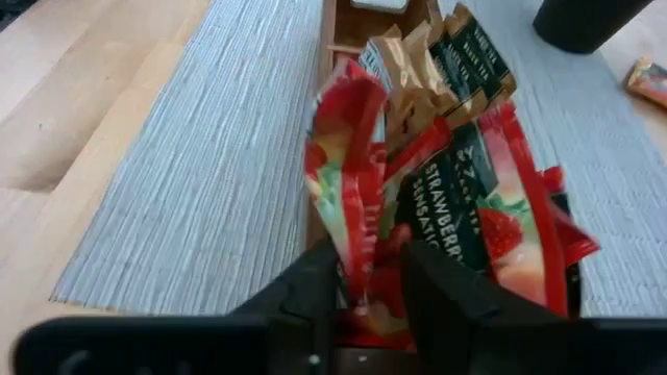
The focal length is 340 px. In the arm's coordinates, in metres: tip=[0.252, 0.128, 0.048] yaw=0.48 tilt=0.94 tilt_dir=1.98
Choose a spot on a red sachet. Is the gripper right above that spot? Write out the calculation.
Red sachet: pixel (349, 178)
Going straight down, the gripper lands at: (367, 246)
Gap right in the picture ~ -0.008 m
Gap up in the picture ~ 0.015 m
Picture right, in the arm's axes = (cos(yaw), sin(yaw)) = (cos(0.48), sin(0.48)) = (0.887, 0.462)
Picture up, in the arm's axes = (-sin(yaw), cos(yaw)) = (-0.462, 0.887)
Move = gap right * picture right + gap up * picture up = -0.008 * (0.887, 0.462) + 0.015 * (-0.462, 0.887) = (-0.014, 0.010) m
New position = tip + move = (0.252, 0.128) + (-0.014, 0.010) = (0.238, 0.138) m
Distance to move = sqrt((-0.014)**2 + 0.010**2) = 0.017 m
Lined up (within 0.02 m)? 0.017 < 0.02, so yes
